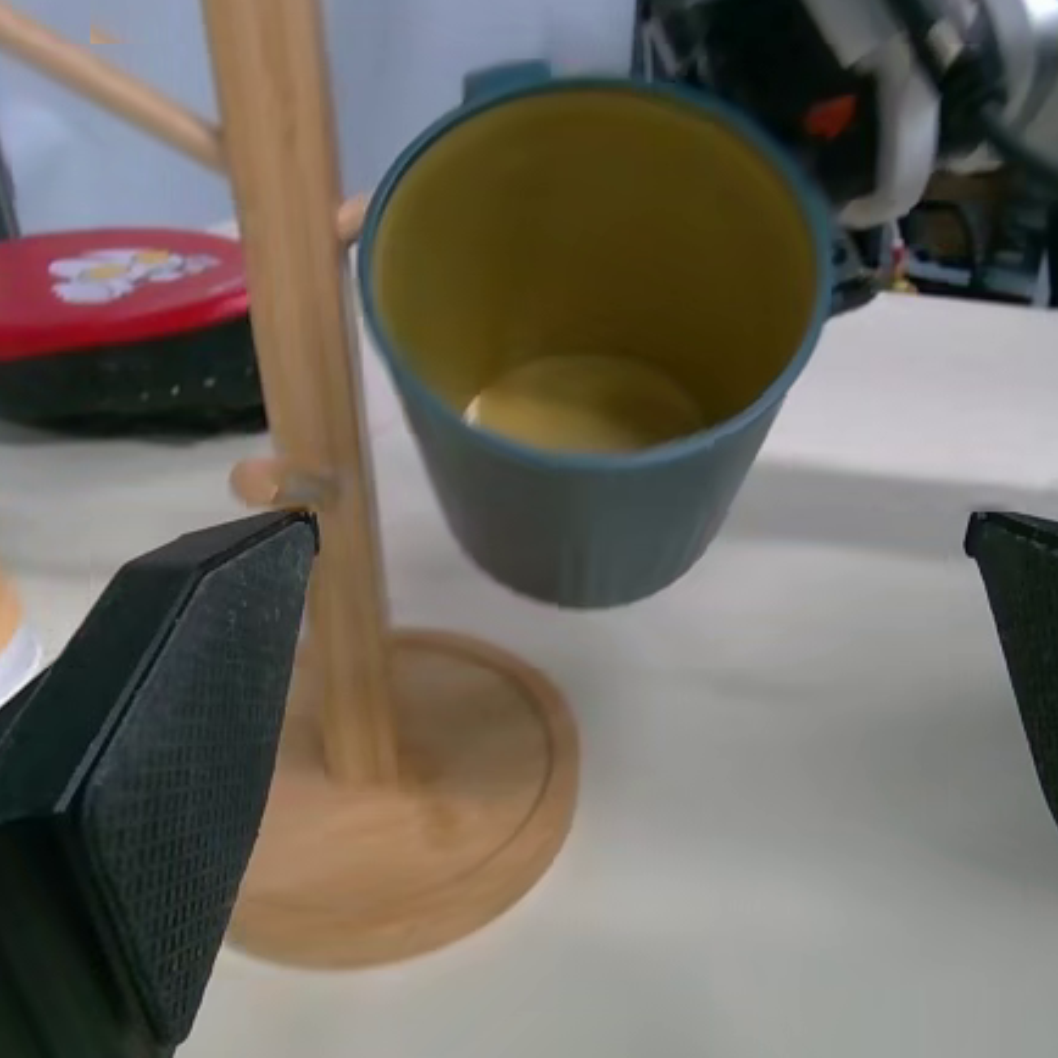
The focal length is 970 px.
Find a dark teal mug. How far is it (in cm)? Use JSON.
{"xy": [566, 357], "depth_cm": 24.5}
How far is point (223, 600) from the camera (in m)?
0.08
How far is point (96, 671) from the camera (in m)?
0.07
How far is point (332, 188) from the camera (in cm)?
20.4
